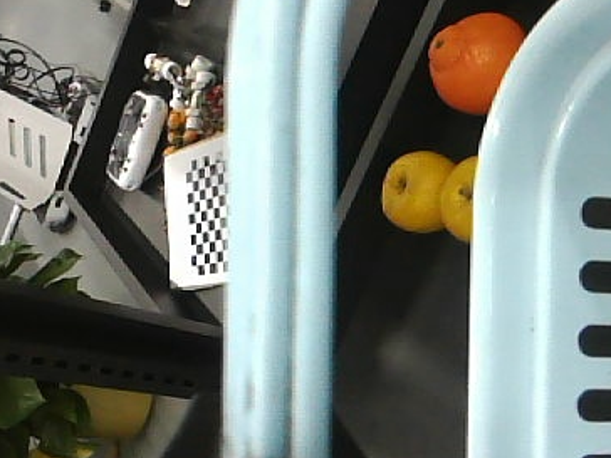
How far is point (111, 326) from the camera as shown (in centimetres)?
85.7

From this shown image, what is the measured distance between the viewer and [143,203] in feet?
4.608

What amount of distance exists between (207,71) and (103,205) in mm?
364

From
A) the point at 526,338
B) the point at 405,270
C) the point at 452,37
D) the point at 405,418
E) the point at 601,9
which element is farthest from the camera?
the point at 405,270

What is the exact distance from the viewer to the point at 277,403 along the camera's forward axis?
0.084m

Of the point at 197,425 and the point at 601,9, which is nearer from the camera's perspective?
the point at 197,425

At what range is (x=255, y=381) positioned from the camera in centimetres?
8.4

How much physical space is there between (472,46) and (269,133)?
28.06 inches

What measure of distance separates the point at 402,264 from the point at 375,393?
13.7 cm

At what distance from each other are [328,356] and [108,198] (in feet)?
4.858

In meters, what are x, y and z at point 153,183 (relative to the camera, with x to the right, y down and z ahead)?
(-0.255, -0.076, 1.388)

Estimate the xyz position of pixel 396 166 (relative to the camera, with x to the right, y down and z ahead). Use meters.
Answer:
(0.089, -0.060, 0.819)

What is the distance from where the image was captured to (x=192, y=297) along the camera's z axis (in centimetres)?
120.7

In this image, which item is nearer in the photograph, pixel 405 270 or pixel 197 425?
pixel 197 425

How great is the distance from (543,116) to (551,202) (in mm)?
22

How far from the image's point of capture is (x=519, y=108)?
0.714 ft

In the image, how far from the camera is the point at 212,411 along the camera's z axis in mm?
103

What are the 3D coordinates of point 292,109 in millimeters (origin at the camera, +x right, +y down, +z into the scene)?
(-1, -12, 86)

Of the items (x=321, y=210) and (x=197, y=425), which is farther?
(x=197, y=425)

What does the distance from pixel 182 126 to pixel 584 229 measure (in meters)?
1.130

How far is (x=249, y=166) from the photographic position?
8.5 cm

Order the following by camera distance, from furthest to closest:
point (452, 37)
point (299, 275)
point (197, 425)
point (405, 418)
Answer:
point (405, 418)
point (452, 37)
point (197, 425)
point (299, 275)

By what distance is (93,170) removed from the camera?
1521mm
